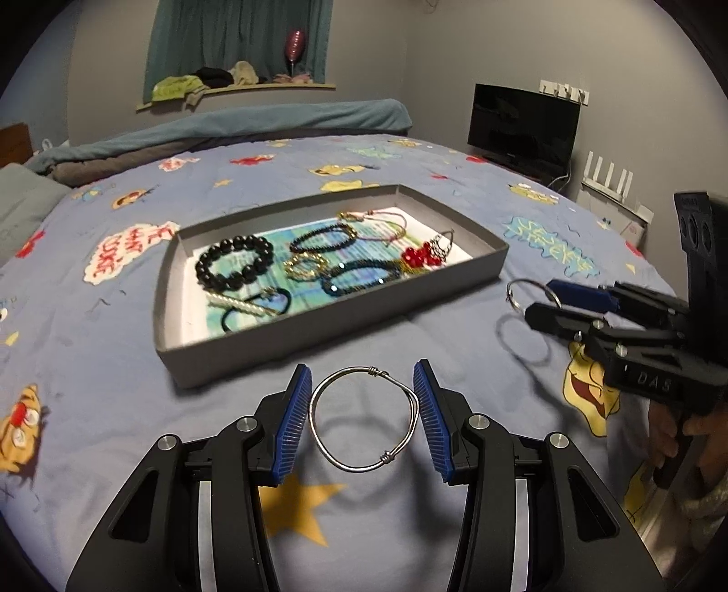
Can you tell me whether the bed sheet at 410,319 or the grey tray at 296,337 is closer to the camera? The grey tray is the nearer one.
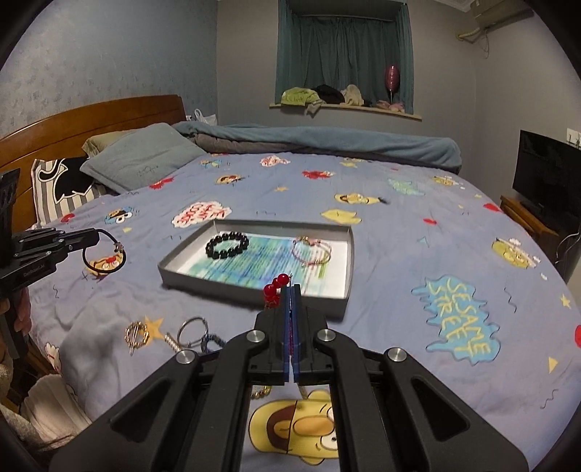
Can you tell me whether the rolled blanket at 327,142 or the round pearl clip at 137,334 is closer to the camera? The round pearl clip is the nearer one.
